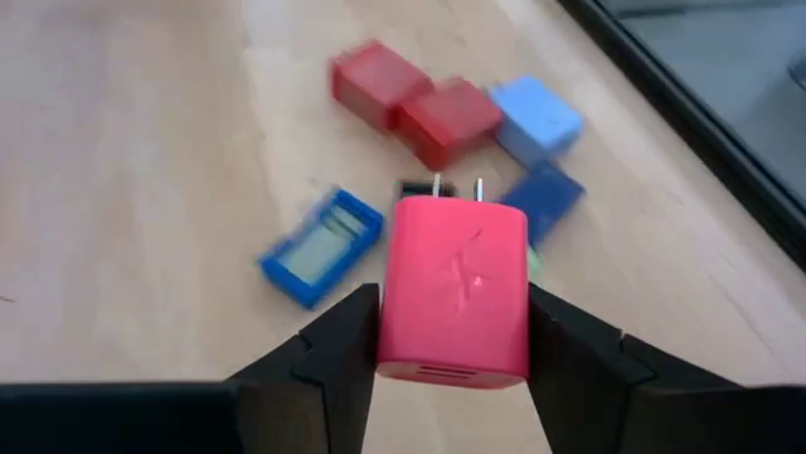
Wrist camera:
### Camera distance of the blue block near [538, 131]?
0.253 m, roughly.

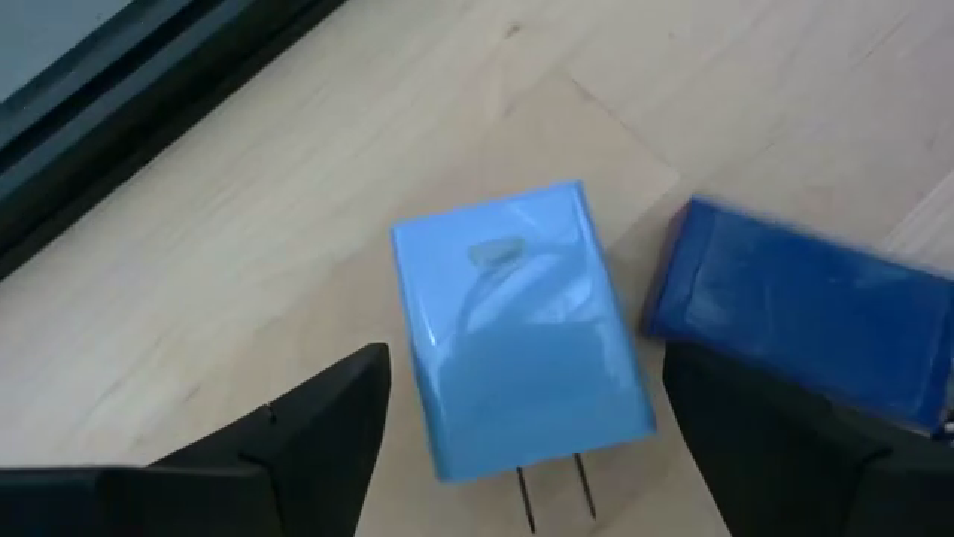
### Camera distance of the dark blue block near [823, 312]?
0.102 m, roughly.

